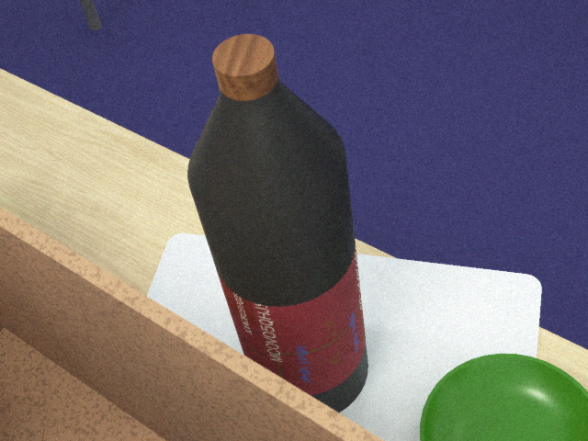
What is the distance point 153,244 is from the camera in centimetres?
76.1

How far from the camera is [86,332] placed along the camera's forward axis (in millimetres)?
552

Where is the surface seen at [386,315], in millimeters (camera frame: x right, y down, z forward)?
(72, 74, 688)

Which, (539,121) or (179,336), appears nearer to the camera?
(179,336)

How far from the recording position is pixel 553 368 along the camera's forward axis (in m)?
0.620

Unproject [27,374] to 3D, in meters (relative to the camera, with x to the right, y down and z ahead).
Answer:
(-0.208, 0.120, 0.690)

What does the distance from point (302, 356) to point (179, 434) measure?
10.6 centimetres

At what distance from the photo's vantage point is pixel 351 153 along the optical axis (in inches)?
66.06

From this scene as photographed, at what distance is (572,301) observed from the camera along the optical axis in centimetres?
142.7

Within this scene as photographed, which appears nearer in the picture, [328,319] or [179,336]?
[179,336]

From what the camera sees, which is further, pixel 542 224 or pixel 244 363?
pixel 542 224

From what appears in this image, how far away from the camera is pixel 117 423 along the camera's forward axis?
25.80 inches

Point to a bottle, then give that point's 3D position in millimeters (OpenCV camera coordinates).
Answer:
[281,226], at (-6, 3, 461)

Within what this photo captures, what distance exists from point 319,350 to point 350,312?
32 mm

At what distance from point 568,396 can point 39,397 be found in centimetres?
39.0

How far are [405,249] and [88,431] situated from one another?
3.102 ft

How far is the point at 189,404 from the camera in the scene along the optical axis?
0.523 m

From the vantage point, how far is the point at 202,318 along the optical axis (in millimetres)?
706
